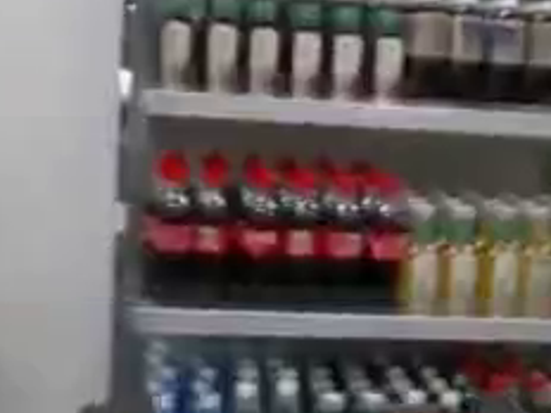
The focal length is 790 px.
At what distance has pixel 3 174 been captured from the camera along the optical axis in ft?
5.846

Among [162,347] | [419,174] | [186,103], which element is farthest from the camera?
[419,174]

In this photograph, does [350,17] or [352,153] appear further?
[352,153]

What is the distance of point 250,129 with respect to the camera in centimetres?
161.0

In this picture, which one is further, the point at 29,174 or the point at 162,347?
the point at 29,174

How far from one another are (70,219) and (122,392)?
27.51 inches

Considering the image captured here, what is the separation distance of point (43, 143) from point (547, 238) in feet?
3.613

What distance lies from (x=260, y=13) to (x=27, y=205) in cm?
79.6

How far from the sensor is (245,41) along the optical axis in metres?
1.302

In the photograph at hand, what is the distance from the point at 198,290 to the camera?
1.326 meters

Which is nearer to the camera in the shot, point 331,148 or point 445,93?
point 445,93

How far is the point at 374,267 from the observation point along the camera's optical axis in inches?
53.17

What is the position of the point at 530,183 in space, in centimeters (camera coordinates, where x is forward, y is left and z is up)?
(172.9, -56.0, 4.9)

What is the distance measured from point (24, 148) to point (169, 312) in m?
0.725

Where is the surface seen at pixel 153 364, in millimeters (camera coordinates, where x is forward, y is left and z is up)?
(1452, 228, -294)

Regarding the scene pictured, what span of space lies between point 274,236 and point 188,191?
161mm

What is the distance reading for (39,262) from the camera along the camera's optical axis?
1806 mm

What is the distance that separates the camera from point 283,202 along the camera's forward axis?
132.1 centimetres

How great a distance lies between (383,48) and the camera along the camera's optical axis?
52.19 inches

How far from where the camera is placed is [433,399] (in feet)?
4.600

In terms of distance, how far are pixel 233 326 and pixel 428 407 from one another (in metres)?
0.377

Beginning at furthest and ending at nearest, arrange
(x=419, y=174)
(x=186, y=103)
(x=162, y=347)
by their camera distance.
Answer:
(x=419, y=174) → (x=162, y=347) → (x=186, y=103)

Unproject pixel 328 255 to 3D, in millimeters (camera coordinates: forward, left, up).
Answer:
(1320, -89, -82)
